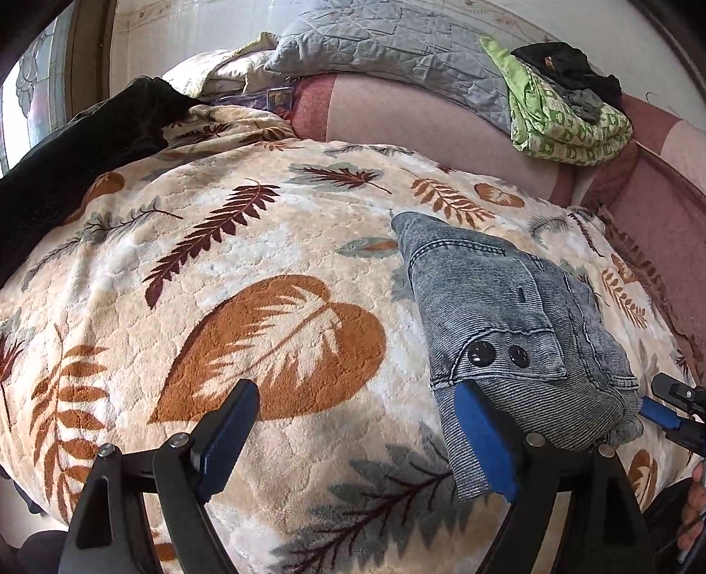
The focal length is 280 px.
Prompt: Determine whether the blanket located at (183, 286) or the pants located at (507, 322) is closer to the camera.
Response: The pants.

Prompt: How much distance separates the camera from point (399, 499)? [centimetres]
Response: Maybe 11.0 centimetres.

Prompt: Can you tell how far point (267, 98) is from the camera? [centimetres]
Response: Roughly 53.1 centimetres from the viewpoint.

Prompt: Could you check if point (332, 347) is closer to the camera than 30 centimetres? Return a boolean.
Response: True

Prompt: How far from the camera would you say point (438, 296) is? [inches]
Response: About 6.4 inches from the camera.

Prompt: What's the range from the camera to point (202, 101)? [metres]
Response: 0.521 metres.

